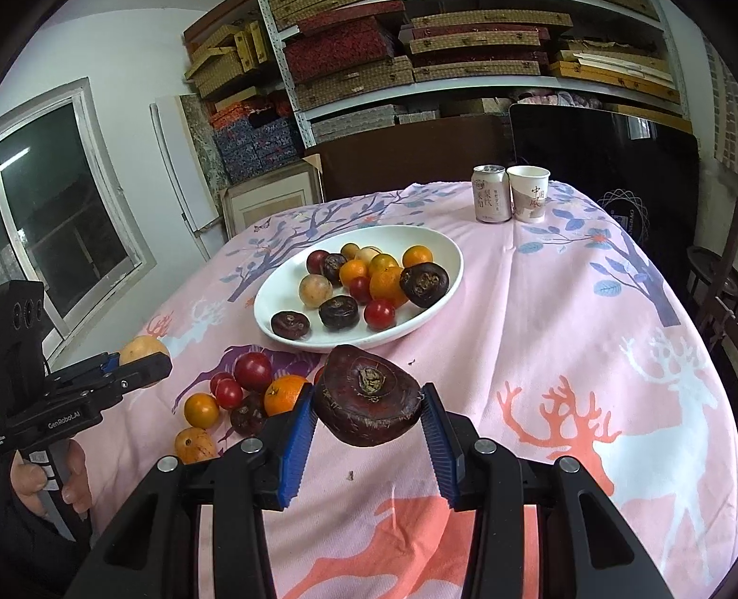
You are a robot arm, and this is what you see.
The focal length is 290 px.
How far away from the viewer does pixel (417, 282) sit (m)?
Around 0.272 m.

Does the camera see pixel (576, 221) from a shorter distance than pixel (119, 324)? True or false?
True.

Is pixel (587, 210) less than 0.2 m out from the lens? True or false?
False.

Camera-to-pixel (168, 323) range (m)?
Around 0.444 m.

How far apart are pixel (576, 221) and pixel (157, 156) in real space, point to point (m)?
Around 1.733 m.

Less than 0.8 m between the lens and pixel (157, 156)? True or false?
False.

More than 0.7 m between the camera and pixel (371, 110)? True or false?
True.

